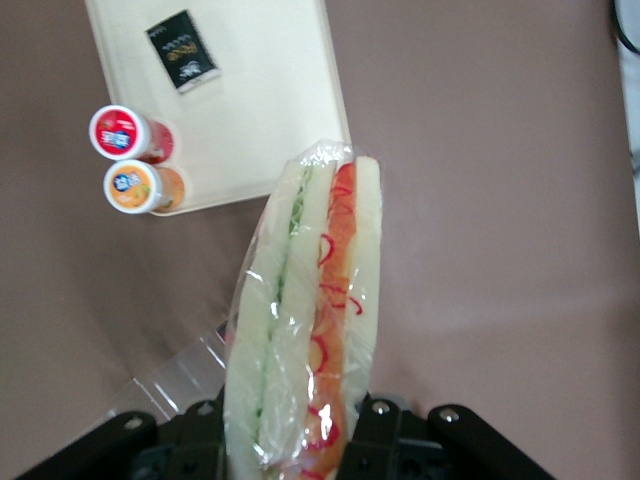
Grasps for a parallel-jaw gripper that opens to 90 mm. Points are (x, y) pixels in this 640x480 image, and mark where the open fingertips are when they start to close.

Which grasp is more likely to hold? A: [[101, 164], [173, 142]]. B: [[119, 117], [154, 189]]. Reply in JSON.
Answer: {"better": "A", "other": "too_narrow"}

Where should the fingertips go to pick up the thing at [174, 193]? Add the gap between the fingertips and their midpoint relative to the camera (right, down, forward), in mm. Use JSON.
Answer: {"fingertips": [[108, 164], [171, 164]], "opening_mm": 69, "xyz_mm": [-199, -82, 414]}

